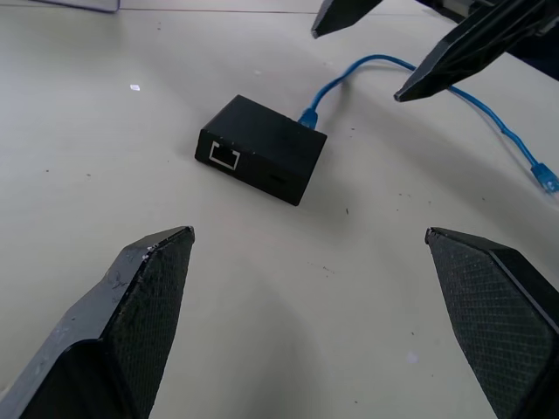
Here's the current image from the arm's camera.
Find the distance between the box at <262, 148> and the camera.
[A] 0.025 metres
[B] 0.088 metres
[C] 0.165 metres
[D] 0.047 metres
[C]
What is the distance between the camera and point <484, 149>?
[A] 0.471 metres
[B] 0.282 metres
[B]
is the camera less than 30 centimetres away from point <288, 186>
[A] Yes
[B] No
[A]
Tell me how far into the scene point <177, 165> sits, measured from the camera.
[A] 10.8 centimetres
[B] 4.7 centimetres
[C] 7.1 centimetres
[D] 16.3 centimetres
[D]
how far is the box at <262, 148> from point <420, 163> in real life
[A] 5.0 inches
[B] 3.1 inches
[A]
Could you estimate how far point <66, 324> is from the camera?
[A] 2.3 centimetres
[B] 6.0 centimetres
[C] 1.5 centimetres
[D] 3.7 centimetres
[B]
